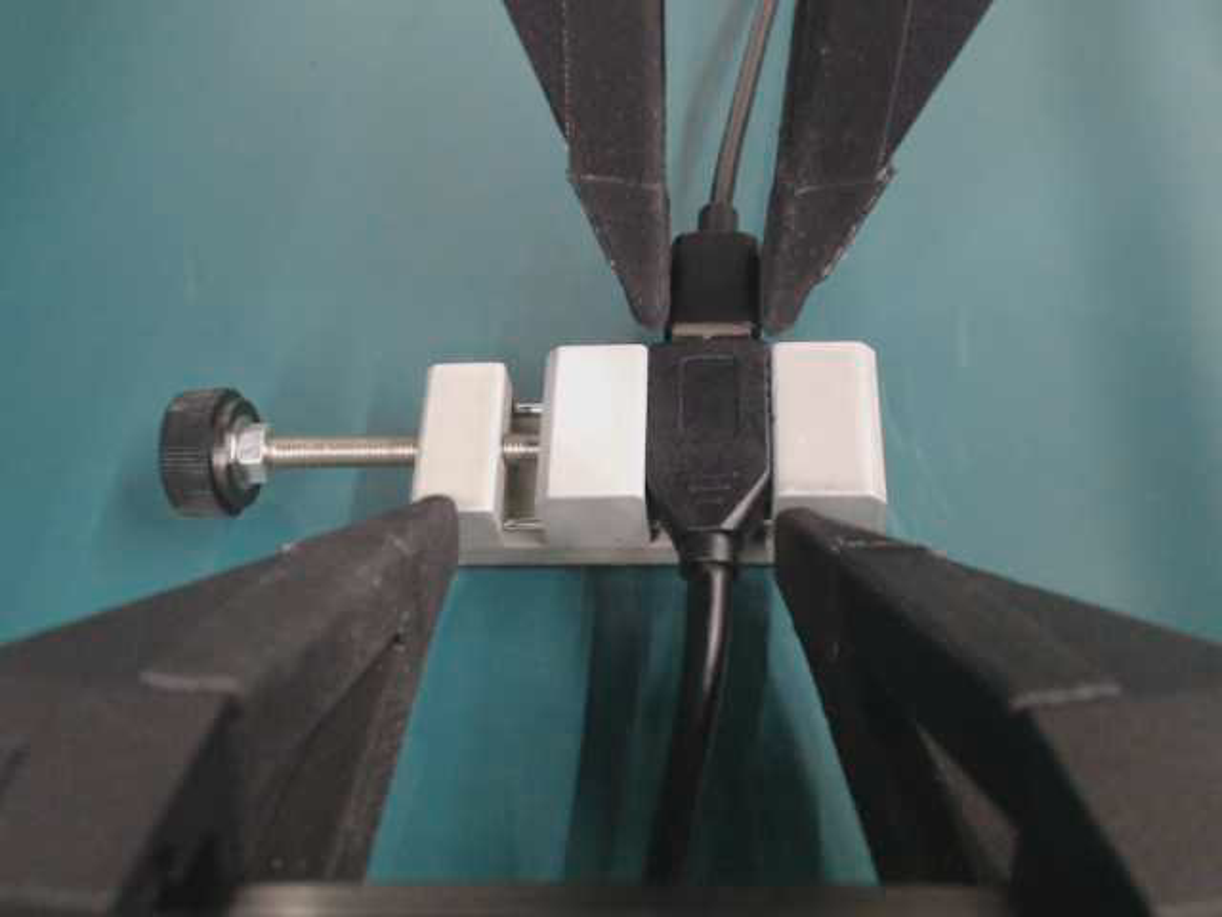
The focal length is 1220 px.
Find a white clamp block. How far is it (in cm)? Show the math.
Location: (468, 396)
Endpoints: (419, 451), (501, 457)
Apparent span = √((501 - 419)² + (457 - 451)²) = 82 px
True span ≈ 1.1 cm
Distance = focal length × true span / apparent span = 1220 × 1.1 / 82 = 16.4 cm
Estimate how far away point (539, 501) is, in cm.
16.3
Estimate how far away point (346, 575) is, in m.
0.122
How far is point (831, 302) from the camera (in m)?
0.200
